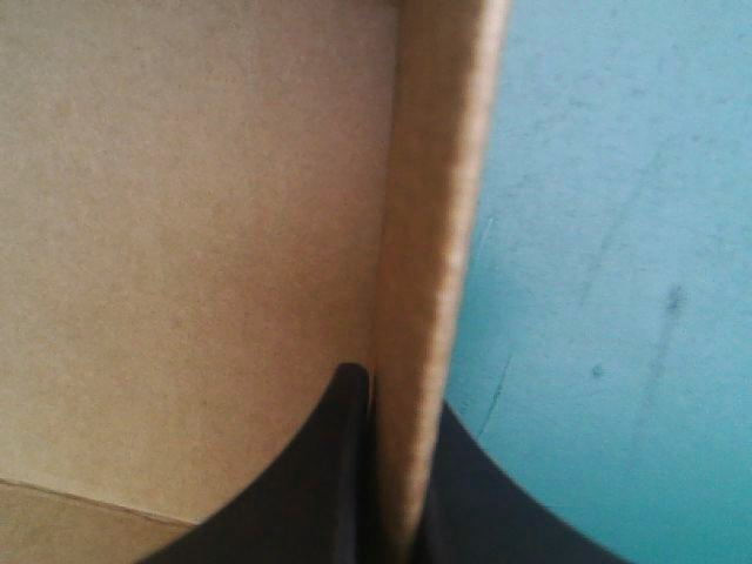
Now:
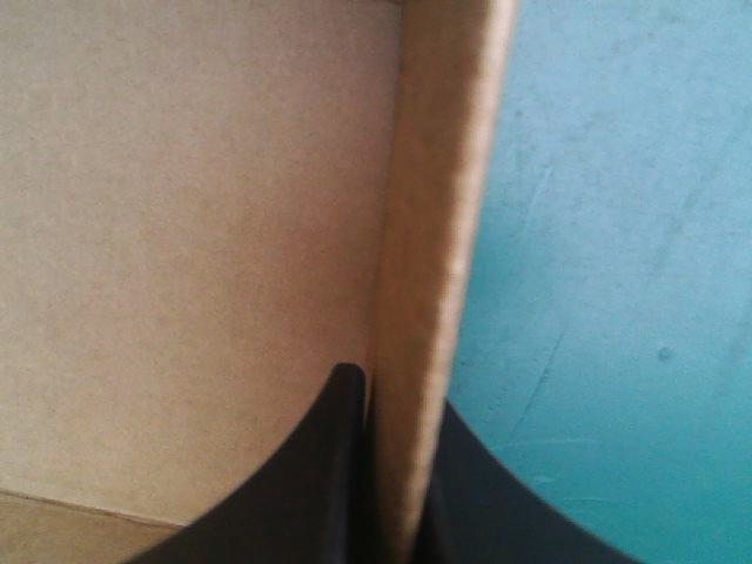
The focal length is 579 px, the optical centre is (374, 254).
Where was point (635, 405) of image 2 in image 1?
[575, 416]
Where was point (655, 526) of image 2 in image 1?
[601, 528]
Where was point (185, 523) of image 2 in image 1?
[198, 521]
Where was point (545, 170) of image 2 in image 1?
[489, 220]
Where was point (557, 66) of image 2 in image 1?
[494, 141]
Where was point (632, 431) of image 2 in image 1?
[574, 440]
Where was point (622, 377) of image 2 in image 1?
[562, 391]
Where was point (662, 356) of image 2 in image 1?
[594, 373]
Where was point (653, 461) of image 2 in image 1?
[595, 466]
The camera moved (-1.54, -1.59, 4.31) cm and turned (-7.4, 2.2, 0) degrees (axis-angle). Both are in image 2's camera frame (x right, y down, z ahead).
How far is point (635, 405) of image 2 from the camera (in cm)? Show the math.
In image 1: (575, 416)
Lens distortion: small
Without the rotation = (575, 416) rotated by (7.4, -2.2, 0) degrees = (545, 336)
Shift in x = 545 - 635 = -90 px
Pixels from centre = 545 - 374 = 171 px
Depth = (focal length * move right - pixels from centre * move ahead) / shift = (579 * (-1.54) - 171 * 4.31) / (-90) = (-891.66 - 737.01) / (-90) = -1628.67 / (-90) = 18.1 cm
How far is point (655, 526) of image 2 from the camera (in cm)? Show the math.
In image 1: (601, 528)
Lens distortion: small
Without the rotation = (601, 528) rotated by (7.4, -2.2, 0) degrees = (565, 438)
Shift in x = 565 - 655 = -90 px
Pixels from centre = 565 - 374 = 191 px
Depth = (focal length * move right - pixels from centre * move ahead) / shift = (579 * (-1.54) - 191 * 4.31) / (-90) = (-891.66 - 823.21) / (-90) = -1714.87 / (-90) = 19.1 cm
